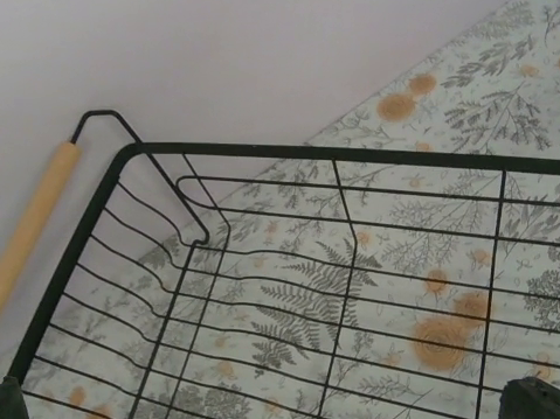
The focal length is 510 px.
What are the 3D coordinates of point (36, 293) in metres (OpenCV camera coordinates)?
(-0.260, 0.090, 0.520)

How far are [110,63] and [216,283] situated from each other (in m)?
0.240

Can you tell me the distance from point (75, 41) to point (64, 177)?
0.103 meters

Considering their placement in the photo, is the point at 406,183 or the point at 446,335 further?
the point at 406,183

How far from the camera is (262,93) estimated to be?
1.654ft

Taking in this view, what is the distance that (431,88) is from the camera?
0.571 metres

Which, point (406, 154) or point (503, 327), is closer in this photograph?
point (406, 154)

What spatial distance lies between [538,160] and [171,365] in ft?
1.197

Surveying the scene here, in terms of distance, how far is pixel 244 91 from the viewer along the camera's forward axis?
490mm

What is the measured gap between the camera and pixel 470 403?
0.401 m

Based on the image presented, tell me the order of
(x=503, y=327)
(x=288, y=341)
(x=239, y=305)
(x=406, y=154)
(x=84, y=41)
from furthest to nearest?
(x=239, y=305) > (x=288, y=341) > (x=503, y=327) > (x=84, y=41) > (x=406, y=154)

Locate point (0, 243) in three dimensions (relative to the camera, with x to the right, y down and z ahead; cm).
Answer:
(-26.1, 3.1, 45.4)

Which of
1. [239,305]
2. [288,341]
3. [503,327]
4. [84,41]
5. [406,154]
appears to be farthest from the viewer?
[239,305]

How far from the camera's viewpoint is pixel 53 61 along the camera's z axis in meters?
0.371

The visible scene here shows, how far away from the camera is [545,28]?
566 millimetres

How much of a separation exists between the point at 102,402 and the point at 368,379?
0.868ft

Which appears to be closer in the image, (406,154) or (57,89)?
(406,154)

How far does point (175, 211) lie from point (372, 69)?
0.265 metres

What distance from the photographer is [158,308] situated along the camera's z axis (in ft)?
1.728

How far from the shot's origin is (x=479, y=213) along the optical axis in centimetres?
48.0

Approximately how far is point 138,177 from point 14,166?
0.371 ft

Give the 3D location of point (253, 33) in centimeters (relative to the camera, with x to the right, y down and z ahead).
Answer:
(-2.5, -15.6, 45.2)

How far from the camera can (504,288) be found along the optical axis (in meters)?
0.437
